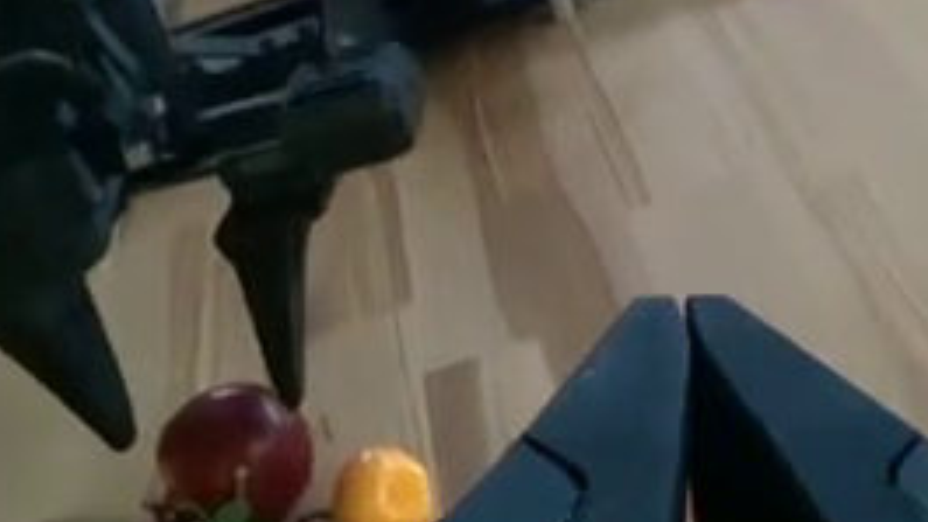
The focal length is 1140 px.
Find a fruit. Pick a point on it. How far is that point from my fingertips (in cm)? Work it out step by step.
Where the fingertips would meet: pixel (699, 331), depth ≈ 10.9 cm
Fruit: pixel (383, 488), depth ≈ 34.0 cm
Ahead = object depth − fingertip depth = 34.0 − 10.9 = 23.1 cm
Right of the fingertips ≈ -7.2 cm
Down from the fingertips ≈ 8.7 cm
Total distance = √(ahead² + right² + down²) = √(23.1² + (-7.2)² + 8.7²) = 25.7 cm
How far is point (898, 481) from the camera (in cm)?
6.7
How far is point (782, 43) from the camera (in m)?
0.508
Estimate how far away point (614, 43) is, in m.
0.541
